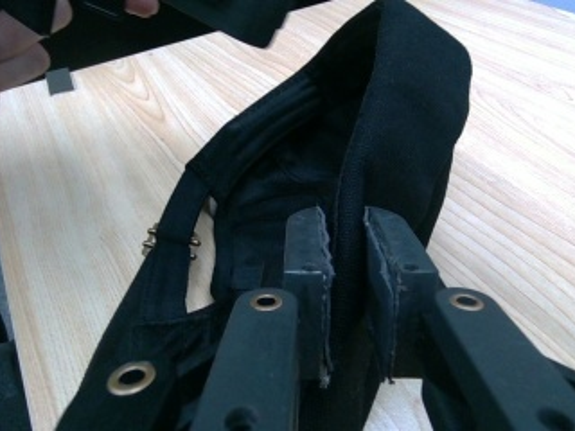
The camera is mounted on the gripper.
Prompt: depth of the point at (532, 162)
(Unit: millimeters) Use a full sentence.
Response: The point at (532, 162) sits 254 millimeters from the camera.

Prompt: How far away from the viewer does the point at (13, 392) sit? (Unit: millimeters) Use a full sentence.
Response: In this image, the depth of the point at (13, 392) is roughly 245 millimeters.

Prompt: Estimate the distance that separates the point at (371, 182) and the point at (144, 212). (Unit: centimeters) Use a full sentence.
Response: distance from the point at (371, 182) to the point at (144, 212) is roughly 17.0 centimeters

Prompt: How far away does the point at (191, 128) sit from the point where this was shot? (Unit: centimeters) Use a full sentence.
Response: From where the picture was taken, the point at (191, 128) is about 30.6 centimeters away.

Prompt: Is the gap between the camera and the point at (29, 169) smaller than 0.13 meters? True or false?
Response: False.

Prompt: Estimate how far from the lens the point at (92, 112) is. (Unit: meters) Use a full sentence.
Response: Measured from the camera, the point at (92, 112) is 0.331 meters away.

